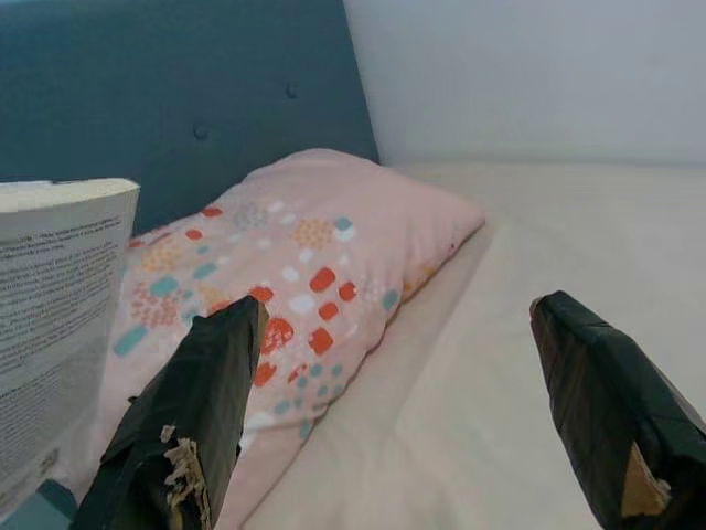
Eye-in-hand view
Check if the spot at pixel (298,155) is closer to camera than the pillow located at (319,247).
nope
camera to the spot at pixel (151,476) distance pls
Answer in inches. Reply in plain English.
The distance between the lens and the spot at pixel (151,476) is 2.4 inches.
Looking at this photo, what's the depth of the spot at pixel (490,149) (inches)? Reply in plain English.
The camera is separated from the spot at pixel (490,149) by 36.0 inches.
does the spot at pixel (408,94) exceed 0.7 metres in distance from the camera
yep
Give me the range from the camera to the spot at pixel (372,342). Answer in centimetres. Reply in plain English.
The distance from the camera to the spot at pixel (372,342) is 55.6 centimetres.
